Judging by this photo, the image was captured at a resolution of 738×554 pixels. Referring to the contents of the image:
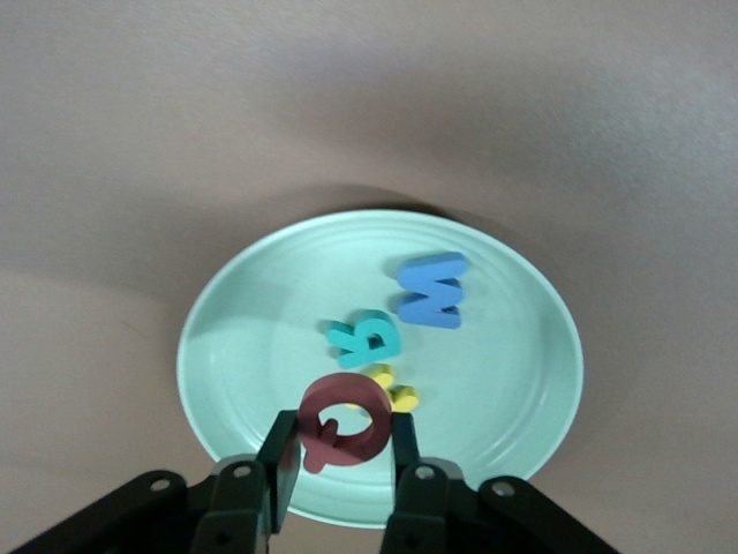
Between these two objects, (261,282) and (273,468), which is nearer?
(273,468)

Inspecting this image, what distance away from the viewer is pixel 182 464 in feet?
0.937

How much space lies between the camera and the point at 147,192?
20.5cm

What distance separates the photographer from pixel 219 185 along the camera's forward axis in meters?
0.203

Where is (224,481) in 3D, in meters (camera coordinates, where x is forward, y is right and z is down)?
(0.119, -0.040, 0.053)

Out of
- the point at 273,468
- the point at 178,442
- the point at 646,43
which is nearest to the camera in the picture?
the point at 273,468

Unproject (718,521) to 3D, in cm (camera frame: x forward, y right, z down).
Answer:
(30.2, 23.5, 16.2)

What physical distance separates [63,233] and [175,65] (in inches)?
3.97

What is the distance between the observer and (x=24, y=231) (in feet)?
0.705

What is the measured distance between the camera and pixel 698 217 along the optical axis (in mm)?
207

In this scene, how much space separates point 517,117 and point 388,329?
0.114 meters

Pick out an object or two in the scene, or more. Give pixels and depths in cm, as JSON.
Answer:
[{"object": "red letter", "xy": [347, 419], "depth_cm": 26.0}, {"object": "blue letter", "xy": [435, 292], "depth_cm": 21.6}, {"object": "mint green plate", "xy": [255, 347], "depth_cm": 23.6}]

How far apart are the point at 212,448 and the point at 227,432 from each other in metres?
0.011

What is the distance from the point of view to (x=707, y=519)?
0.991 feet

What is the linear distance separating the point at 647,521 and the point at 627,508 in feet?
0.068

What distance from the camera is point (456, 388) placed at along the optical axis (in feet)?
0.816

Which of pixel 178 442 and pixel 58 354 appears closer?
pixel 58 354

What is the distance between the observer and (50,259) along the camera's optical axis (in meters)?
0.221
